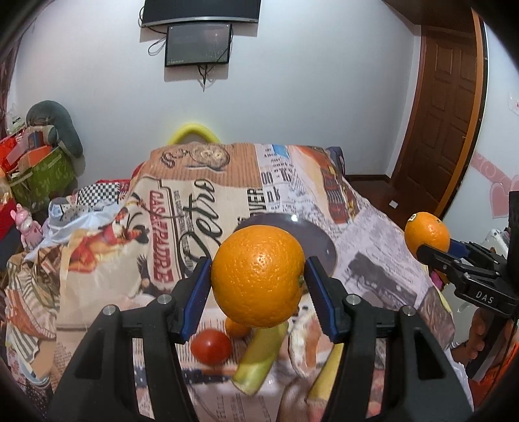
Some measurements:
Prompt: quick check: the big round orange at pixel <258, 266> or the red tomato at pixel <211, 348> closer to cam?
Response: The big round orange.

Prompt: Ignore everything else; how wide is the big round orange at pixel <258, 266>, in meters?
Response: Around 0.052 m.

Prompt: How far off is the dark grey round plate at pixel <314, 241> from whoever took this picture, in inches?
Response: Around 15.2 in.

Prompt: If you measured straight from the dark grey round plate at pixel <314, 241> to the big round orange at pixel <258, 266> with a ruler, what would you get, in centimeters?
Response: Around 30.8 cm.

